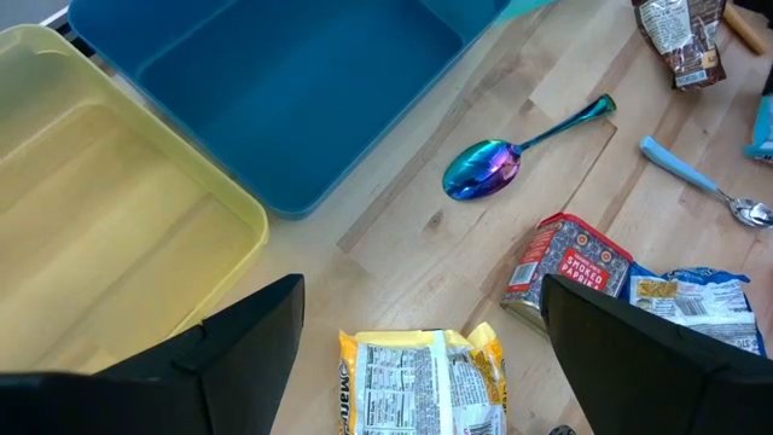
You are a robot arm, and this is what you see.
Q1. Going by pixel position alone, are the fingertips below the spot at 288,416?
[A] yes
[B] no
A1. [B]

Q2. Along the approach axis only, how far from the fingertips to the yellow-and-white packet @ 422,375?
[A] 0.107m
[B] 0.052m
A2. [A]

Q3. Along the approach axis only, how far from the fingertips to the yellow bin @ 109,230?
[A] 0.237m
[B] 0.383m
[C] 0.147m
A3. [C]

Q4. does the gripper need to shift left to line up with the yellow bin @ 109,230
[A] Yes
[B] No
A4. [A]

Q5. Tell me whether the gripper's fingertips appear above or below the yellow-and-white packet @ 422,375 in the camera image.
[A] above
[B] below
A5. [A]

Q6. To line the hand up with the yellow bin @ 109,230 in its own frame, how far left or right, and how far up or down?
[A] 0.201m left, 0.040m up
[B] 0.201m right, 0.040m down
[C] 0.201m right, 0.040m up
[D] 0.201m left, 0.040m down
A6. [D]

